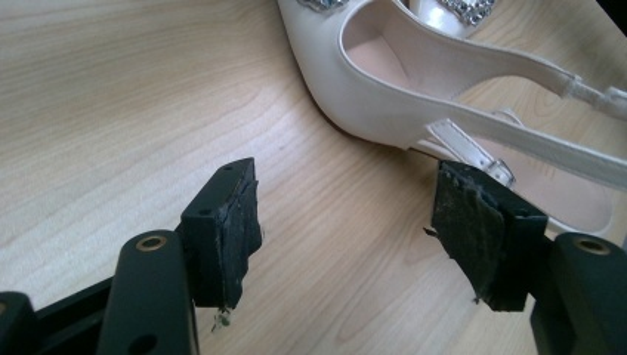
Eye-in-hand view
- the spot at (170,200) distance from lens (cm): 14.9
- the spot at (261,156) distance from lens (cm): 17.3
- the spot at (626,207) distance from lens (cm): 28.6
- the spot at (573,240) distance from lens (cm): 6.7
- the spot at (51,71) distance from lens (cm): 14.8
- the spot at (27,36) distance from lens (cm): 14.9
